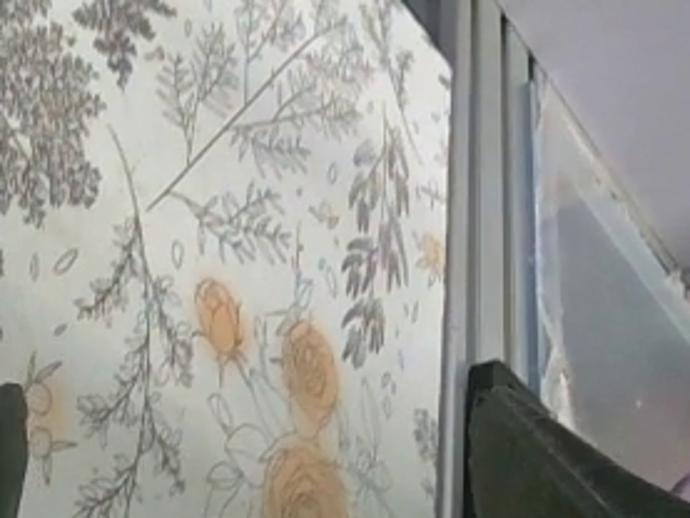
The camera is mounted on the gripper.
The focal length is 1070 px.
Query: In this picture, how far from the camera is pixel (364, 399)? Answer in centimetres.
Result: Close to 32.0 cm.
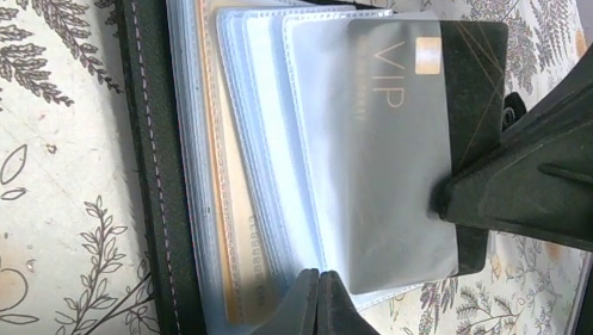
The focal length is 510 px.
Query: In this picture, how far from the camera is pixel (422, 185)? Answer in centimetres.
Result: Close to 16.2 cm.
